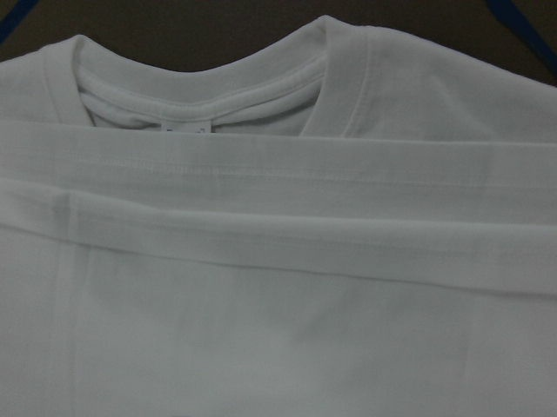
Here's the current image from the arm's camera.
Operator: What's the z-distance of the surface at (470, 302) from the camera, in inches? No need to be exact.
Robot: 8
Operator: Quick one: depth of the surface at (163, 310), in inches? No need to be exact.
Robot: 10
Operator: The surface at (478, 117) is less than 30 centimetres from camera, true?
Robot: Yes
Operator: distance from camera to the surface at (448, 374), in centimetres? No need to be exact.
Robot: 22
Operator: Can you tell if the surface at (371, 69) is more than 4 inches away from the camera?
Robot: Yes
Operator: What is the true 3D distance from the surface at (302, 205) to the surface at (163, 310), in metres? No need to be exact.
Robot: 0.11
